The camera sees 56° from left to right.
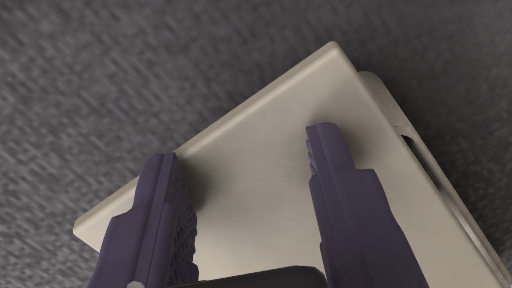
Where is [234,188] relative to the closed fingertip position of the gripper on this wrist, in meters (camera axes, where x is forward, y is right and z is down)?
(0.004, -0.005, 0.005)

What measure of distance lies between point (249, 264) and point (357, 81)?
3.21 inches

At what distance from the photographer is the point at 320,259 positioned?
0.18 m

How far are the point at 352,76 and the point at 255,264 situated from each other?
82 mm

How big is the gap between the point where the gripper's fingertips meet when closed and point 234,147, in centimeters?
1.1

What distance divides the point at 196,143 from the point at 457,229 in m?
0.10

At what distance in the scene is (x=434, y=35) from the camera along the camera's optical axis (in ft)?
0.66

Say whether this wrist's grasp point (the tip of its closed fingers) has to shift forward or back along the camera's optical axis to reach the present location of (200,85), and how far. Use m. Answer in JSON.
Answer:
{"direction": "forward", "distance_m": 0.047}

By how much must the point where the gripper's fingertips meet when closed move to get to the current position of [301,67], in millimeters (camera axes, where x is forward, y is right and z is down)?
(-15, 16, -33)

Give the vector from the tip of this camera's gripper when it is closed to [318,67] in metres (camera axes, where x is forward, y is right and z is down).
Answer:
(-0.017, 0.021, -0.032)

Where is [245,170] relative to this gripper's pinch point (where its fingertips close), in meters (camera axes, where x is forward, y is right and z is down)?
(0.001, -0.001, -0.001)

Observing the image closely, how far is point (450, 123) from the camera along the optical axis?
8.89 inches

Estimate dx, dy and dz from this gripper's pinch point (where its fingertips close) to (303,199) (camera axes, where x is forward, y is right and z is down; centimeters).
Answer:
(1.0, 1.9, 0.9)

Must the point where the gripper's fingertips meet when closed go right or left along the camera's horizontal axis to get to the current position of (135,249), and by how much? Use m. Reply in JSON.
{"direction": "left", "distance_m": 0.026}

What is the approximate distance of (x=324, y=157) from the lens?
0.13m

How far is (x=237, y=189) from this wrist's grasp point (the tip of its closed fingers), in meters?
0.008

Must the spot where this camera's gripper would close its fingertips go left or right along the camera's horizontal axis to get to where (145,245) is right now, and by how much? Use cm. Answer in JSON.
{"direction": "left", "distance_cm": 2.4}

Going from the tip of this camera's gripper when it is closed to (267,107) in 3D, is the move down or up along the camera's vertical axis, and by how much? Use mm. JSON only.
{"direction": "up", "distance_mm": 21}

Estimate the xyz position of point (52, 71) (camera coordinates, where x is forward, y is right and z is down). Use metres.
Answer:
(0.196, -0.082, -0.029)

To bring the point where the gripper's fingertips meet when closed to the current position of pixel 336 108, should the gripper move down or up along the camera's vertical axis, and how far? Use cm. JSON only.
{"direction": "up", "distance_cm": 2.1}
